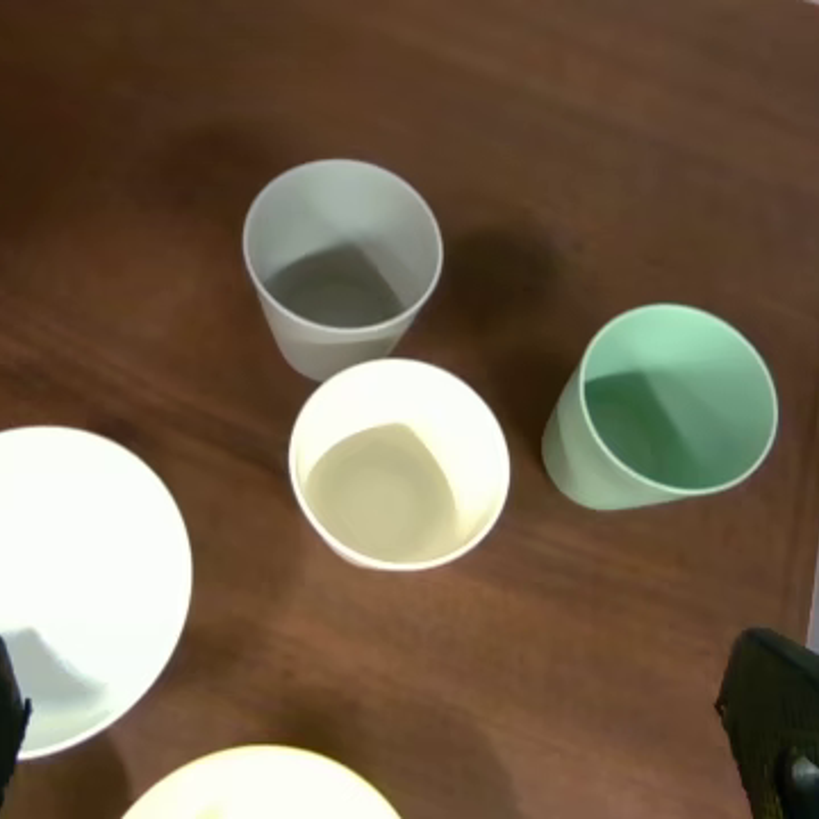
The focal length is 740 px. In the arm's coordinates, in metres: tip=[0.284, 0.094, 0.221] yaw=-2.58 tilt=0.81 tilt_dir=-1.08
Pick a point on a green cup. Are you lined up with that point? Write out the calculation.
Green cup: at (663, 422)
Spot straight below the gripper: (328, 679)
Error right in the picture ≈ 0.152 m
Error up in the picture ≈ 0.116 m
Picture right, in the arm's axes = (cos(yaw), sin(yaw)) = (cos(-2.58), sin(-2.58)) = (-0.846, -0.533)
Picture up, in the arm's axes = (-sin(yaw), cos(yaw)) = (0.533, -0.846)
Move = error right × picture right + error up × picture up = 0.152 × (-0.846, -0.533) + 0.116 × (0.533, -0.846) = (-0.067, -0.179) m
Goal = tip + move = (0.284, 0.094) + (-0.067, -0.179) = (0.217, -0.085) m
Distance to move = √((-0.067)² + (-0.179)²) = 0.191 m
Lined up (within 0.02 m)? 0.191 ≥ 0.02, so no
